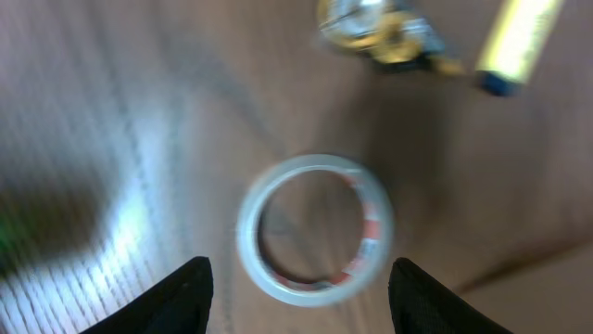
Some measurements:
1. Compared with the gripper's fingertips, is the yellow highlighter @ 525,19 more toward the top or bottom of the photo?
Top
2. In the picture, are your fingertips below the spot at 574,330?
Nope
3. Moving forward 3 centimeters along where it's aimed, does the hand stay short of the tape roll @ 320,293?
Yep
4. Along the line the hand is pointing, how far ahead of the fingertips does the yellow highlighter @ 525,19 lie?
5.6 inches
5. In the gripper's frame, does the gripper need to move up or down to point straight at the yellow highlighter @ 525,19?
Up
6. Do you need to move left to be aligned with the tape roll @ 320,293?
Nope
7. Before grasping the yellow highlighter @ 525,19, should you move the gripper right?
Yep
